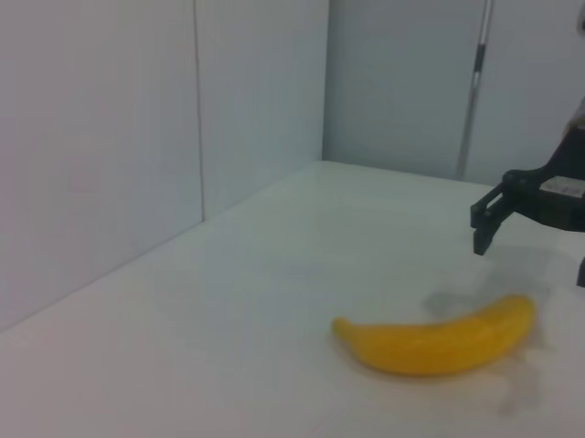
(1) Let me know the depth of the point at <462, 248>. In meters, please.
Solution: 0.653
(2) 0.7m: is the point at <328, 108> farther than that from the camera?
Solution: yes
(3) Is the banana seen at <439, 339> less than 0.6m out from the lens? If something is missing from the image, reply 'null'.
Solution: yes
